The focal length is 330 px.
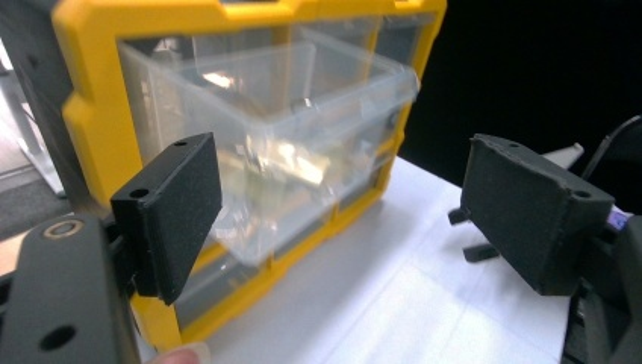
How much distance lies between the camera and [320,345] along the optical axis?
35.0 centimetres

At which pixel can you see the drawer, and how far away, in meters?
(289,128), 0.117 meters

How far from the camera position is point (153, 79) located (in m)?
0.140

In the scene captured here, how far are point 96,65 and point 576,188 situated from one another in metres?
0.175

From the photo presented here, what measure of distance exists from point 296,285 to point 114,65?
1.051 ft

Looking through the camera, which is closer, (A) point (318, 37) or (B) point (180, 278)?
(B) point (180, 278)

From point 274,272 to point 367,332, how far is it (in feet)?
0.411

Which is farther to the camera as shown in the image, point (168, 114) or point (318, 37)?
point (318, 37)

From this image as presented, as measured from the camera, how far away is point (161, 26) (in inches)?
6.06

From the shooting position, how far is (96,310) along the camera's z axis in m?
0.049

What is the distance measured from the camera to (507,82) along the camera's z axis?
116.1 centimetres

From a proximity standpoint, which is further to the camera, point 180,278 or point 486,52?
point 486,52

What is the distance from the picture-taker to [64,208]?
131.6 cm

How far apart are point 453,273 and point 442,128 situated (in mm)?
1028

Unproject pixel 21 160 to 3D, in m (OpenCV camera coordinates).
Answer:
(-1.291, -0.095, 1.408)

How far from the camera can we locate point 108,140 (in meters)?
0.158

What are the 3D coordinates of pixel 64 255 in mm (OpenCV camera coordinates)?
(-46, 13, 59)

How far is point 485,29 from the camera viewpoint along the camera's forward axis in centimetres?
113.9
